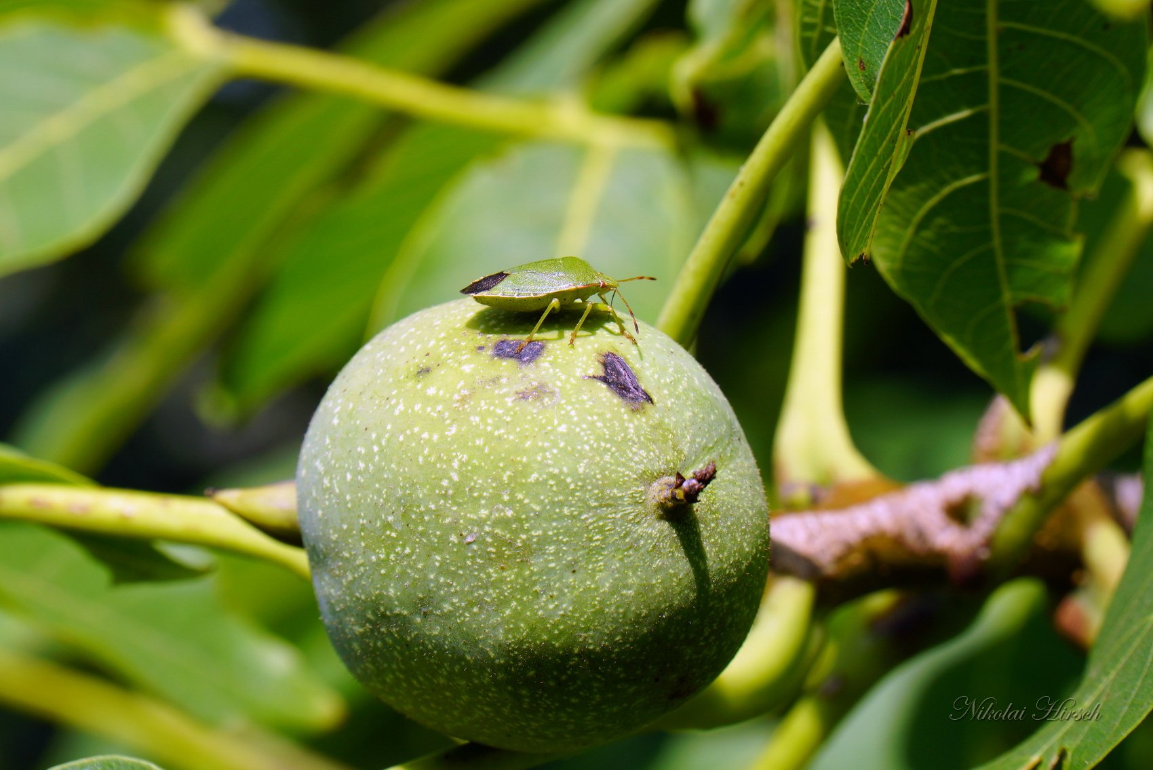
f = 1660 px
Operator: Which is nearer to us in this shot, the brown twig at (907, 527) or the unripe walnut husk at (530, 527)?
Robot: Looks like the unripe walnut husk.
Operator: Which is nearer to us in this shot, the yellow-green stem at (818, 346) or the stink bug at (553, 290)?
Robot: Looks like the stink bug.
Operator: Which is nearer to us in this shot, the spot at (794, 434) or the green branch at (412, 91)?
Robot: Looks like the spot at (794, 434).
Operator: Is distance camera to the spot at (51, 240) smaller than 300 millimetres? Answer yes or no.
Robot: yes
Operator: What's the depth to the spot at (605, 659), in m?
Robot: Around 0.133 metres.
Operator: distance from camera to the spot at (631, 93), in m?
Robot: Roughly 0.236 metres.
